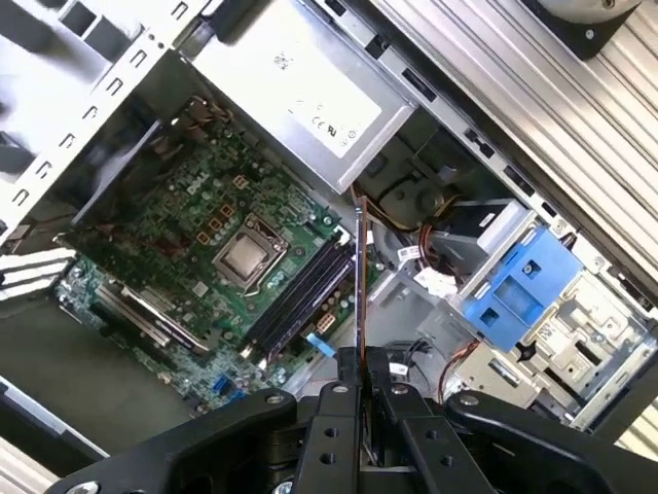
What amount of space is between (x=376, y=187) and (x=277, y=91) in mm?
186

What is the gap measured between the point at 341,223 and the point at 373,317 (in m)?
0.109

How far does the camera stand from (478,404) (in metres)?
0.108

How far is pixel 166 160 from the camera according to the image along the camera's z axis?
0.323 metres

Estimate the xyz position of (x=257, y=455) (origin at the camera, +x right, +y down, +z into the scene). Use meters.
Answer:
(-0.019, 0.052, 0.104)

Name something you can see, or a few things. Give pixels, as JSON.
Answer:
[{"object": "ram", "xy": [359, 279]}]

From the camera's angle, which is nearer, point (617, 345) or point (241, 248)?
point (617, 345)

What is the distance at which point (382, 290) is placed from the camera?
0.433 metres

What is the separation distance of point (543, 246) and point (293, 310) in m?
0.239

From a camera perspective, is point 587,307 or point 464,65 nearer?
point 587,307

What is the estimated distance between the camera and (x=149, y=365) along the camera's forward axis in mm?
419

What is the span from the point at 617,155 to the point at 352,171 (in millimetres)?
345

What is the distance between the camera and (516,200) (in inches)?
10.98

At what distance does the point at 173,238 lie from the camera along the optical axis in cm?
40.9

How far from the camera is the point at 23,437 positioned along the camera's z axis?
25.9 cm

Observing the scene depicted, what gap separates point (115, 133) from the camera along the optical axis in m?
0.264

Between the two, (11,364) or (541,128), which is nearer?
(11,364)

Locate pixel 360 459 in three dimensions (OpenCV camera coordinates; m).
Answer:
(0.006, 0.043, 0.084)
